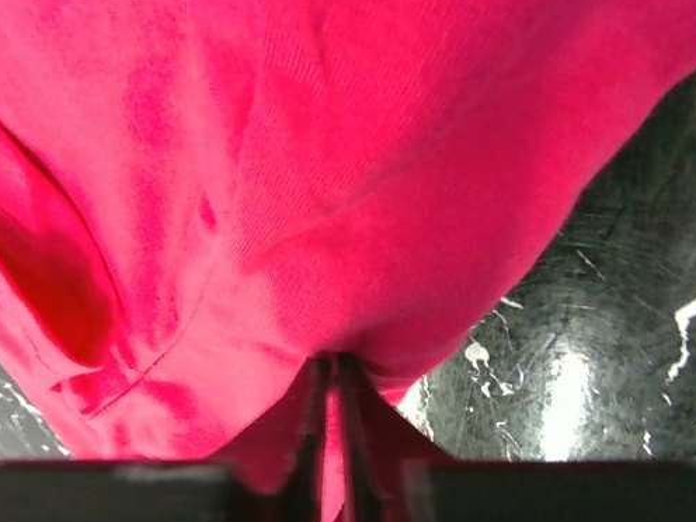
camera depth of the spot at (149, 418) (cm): 18.7
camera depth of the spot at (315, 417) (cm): 9.9
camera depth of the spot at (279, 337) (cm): 12.7
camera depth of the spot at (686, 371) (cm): 11.2
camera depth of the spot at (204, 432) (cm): 18.2
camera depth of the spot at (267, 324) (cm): 12.5
